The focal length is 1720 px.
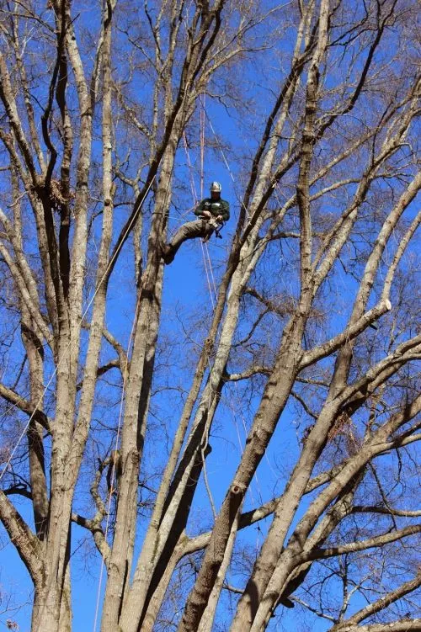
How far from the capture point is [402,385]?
521 inches

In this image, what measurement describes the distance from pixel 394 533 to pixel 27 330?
4.15 metres

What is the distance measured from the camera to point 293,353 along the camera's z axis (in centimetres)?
1008

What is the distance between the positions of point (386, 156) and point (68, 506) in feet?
10.6

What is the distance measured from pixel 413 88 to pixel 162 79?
291cm

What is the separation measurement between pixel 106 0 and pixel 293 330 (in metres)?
4.71

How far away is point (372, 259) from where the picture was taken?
499 inches

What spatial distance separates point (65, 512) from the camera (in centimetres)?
1116

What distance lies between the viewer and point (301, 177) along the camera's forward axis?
10.4 m

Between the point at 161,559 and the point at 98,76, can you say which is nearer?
the point at 161,559

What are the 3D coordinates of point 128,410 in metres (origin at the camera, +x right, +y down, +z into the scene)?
(-0.59, 0.67, 12.31)

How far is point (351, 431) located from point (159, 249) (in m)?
2.53

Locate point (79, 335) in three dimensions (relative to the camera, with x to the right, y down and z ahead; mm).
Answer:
(-964, 143, 12672)

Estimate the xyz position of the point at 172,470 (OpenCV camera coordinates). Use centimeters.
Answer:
(-28, 113, 1252)

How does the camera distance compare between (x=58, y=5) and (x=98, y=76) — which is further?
(x=98, y=76)

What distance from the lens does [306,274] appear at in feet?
33.8

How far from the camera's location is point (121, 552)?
11.2 metres

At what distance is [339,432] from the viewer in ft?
41.2

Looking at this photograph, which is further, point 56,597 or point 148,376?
point 148,376

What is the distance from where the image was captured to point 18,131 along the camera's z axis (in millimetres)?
11828

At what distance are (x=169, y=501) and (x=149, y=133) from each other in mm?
6014
